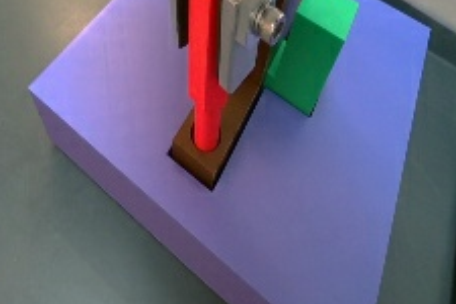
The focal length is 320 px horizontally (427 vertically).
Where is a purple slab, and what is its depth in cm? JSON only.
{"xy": [292, 234], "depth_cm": 18.1}
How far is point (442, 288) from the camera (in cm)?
22.9
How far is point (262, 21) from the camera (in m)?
0.114
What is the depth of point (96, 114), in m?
0.205
